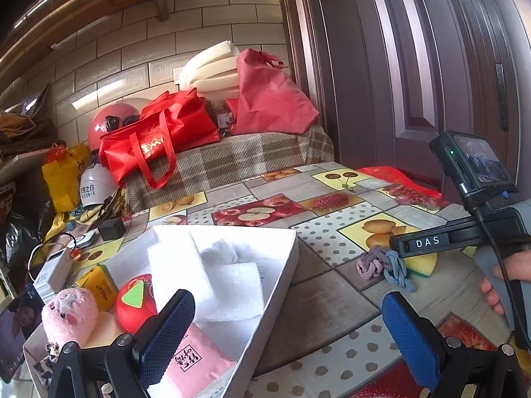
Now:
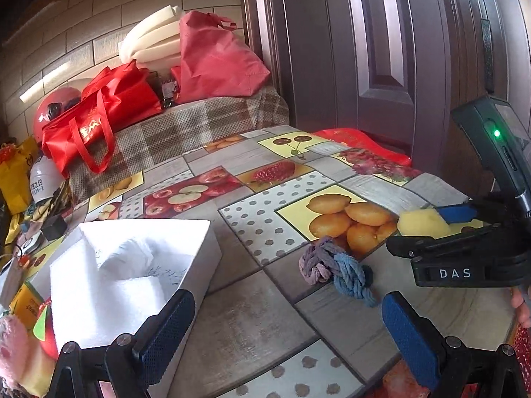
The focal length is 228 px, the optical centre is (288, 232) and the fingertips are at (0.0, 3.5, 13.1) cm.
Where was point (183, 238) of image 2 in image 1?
[271, 242]
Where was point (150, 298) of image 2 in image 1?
[256, 279]
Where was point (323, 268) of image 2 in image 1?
[377, 262]
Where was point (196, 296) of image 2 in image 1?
[286, 283]
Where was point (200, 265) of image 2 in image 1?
[290, 263]
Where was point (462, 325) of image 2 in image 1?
[479, 311]
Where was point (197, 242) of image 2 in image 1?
[288, 244]
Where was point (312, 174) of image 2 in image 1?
[363, 204]
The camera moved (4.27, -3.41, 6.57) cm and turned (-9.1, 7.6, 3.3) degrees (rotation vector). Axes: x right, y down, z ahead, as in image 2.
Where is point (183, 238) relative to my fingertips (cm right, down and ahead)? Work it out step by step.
In image 1: (271, 242)
Lens distortion: too large to triangulate
Depth ≈ 21.0 cm
Right of the camera ≈ -10.5 cm
Down from the camera ≈ 0.6 cm
From the fingertips = (right, down, depth) - fingertips = (-10.5, 0.6, 21.0) - (0.0, 3.5, 13.1) = (-10.5, -2.9, 7.9) cm
Between the fingers? no
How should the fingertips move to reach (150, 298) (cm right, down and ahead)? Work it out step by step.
In image 1: (256, 279)
Lens distortion: too large to triangulate
Depth ≈ 13.5 cm
Right of the camera ≈ -9.7 cm
Down from the camera ≈ 4.7 cm
From the fingertips = (right, down, depth) - fingertips = (-9.7, 4.7, 13.5) - (0.0, 3.5, 13.1) = (-9.7, 1.2, 0.4) cm
Between the fingers? no
